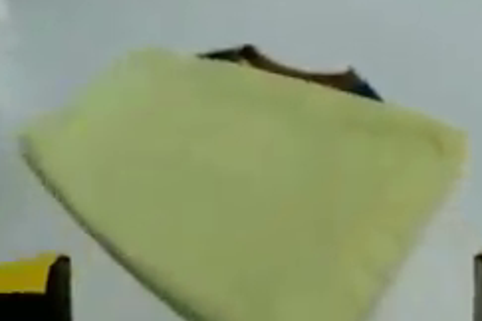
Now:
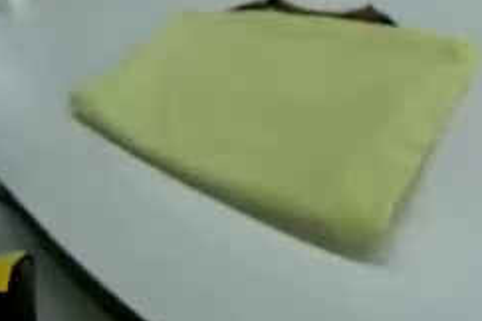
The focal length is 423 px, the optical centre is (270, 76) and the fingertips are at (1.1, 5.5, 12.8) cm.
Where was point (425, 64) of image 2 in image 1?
[403, 155]
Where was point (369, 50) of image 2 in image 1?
[341, 130]
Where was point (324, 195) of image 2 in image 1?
[267, 311]
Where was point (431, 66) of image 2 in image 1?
[410, 159]
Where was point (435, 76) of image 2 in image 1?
[412, 173]
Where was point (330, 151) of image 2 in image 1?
[278, 257]
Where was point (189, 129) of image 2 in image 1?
[133, 200]
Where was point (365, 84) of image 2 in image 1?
[330, 175]
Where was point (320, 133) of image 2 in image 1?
[269, 233]
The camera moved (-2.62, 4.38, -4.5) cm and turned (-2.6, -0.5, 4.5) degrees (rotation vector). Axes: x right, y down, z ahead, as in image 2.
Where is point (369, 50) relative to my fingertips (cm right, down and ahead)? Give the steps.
Match in image 1: (341, 130)
Lens distortion: small
With the camera's turn undone = (341, 130) rotated by (2.6, 0.5, -4.5) degrees = (348, 105)
Parallax in y = 105 - 50 = 55 px
Pixels from centre = 105 - 76 = 29 px
Depth = (focal length × move down - pixels from centre × move ahead) / parallax = (423 × 4.38 - 29 × (-4.5)) / 55 = (1852.74 - (-130.5)) / 55 = 1983.24 / 55 = 36.1 cm
Right of the camera ≈ 8.7 cm
Down from the camera ≈ -2.3 cm
Offset = (right, down, depth) - fingertips = (8.7, -2.3, 36.1) - (1.1, 5.5, 12.8) = (7.6, -7.8, 23.3) cm
Would closing now pinch that exact spot? no
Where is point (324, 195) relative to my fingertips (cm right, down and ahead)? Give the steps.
Match in image 1: (267, 311)
Lens distortion: too large to triangulate
Depth by eye ≈ 25.6 cm
Right of the camera ≈ 3.4 cm
Down from the camera ≈ 7.5 cm
Offset = (right, down, depth) - fingertips = (3.4, 7.5, 25.6) - (1.1, 5.5, 12.8) = (2.3, 2.0, 12.8) cm
Would closing now pinch that exact spot? no
